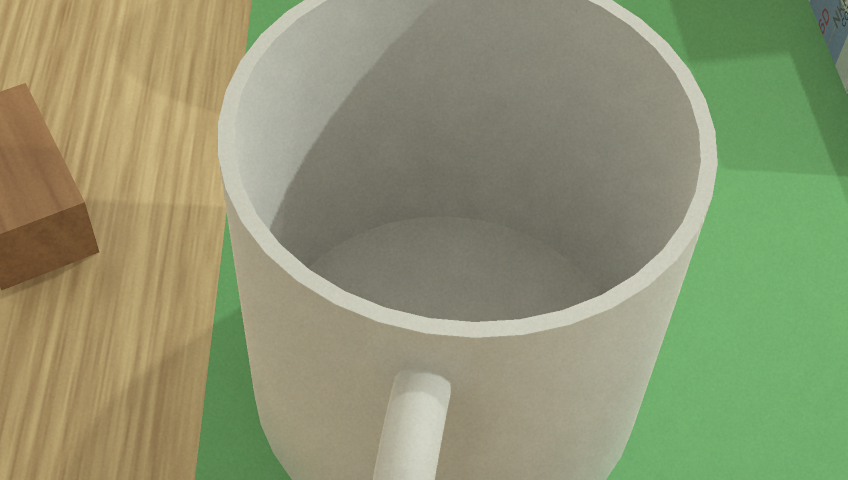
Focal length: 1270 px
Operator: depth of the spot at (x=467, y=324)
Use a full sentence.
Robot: Along the camera's viewing axis, the spot at (x=467, y=324) is 20.6 cm out.
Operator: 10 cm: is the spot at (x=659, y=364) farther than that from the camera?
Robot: Yes
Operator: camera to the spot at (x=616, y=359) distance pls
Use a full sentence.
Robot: Seen from the camera, the spot at (x=616, y=359) lies at a depth of 22.8 cm.
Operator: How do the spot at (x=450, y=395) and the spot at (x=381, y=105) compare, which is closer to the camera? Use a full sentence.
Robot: Weighing the spot at (x=450, y=395) against the spot at (x=381, y=105) for camera distance, the nearer is the spot at (x=450, y=395).
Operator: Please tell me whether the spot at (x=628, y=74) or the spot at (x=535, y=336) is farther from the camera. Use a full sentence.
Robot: Between the spot at (x=535, y=336) and the spot at (x=628, y=74), the one that lies farther from the camera is the spot at (x=628, y=74).
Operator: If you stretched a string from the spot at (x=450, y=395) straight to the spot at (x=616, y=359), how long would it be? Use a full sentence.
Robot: The spot at (x=450, y=395) and the spot at (x=616, y=359) sit about 3.1 cm from each other.
